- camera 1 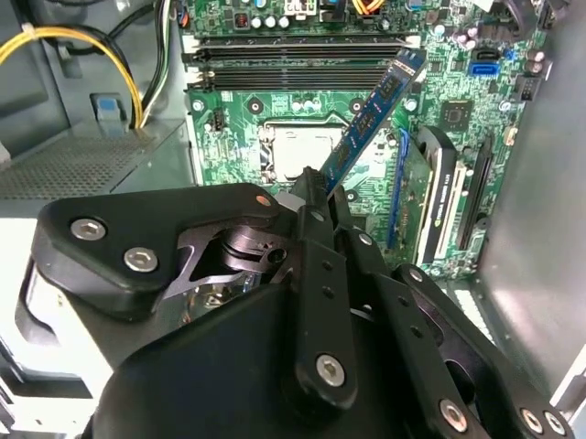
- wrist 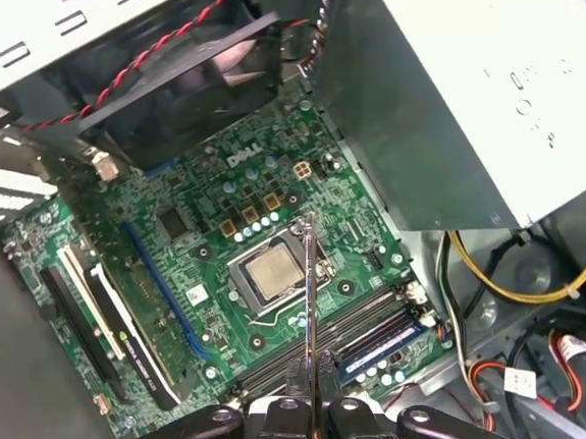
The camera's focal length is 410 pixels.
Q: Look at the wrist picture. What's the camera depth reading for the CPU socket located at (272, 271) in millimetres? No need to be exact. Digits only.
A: 287
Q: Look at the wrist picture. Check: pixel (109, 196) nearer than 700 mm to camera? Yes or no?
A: Yes
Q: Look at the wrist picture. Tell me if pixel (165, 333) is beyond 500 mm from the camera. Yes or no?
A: No
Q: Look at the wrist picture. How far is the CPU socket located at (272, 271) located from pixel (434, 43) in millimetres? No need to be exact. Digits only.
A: 180
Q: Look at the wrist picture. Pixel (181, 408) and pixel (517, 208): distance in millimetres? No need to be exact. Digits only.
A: 251
